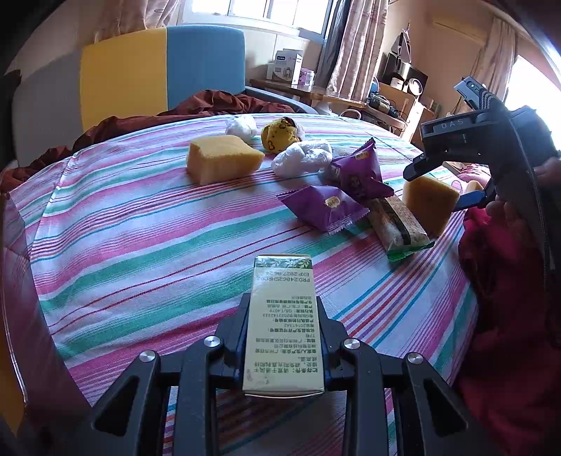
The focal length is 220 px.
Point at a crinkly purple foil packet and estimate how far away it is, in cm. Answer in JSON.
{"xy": [326, 208], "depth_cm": 16.3}
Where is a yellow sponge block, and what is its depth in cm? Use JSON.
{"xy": [215, 159], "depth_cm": 18.5}
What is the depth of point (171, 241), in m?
0.147
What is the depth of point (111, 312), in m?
0.098
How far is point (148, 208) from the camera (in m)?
0.168
